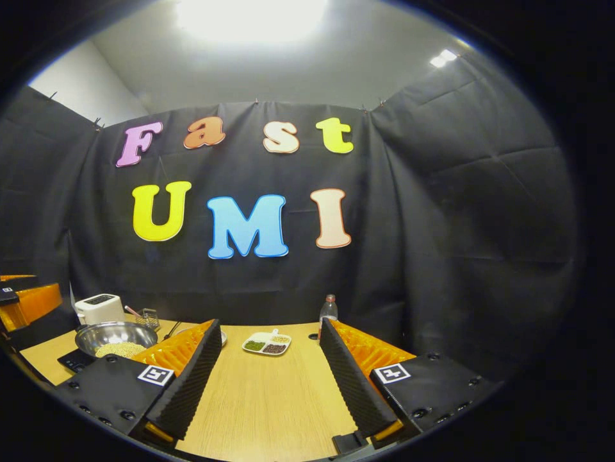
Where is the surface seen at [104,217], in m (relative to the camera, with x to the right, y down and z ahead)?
(-1.025, -0.090, 0.666)

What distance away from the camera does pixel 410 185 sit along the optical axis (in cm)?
82.0

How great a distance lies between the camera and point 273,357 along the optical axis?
0.553m

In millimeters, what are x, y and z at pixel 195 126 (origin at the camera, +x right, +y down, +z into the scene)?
(-591, -674, 885)

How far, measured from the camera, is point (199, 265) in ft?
2.634

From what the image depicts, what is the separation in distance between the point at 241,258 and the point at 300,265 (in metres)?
0.264

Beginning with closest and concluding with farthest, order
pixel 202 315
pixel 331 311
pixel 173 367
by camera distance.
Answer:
pixel 173 367, pixel 331 311, pixel 202 315

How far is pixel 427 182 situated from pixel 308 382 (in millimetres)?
900

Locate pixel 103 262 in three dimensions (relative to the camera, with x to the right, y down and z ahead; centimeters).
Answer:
(-99.3, 17.2, 63.0)

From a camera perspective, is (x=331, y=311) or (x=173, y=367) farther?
(x=331, y=311)

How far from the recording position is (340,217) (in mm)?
954

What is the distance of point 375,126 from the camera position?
1020mm

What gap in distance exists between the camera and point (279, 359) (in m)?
0.544

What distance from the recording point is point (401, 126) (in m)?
0.814

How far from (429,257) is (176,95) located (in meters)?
2.662

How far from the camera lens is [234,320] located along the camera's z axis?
804mm

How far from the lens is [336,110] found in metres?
1.076

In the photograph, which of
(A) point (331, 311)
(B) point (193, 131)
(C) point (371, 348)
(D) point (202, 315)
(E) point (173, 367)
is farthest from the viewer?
(B) point (193, 131)

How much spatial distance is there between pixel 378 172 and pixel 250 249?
0.758m

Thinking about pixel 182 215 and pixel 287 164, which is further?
pixel 287 164

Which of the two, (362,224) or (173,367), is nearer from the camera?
(173,367)

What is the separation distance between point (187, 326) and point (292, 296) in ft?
1.636

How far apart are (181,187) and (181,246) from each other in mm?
322
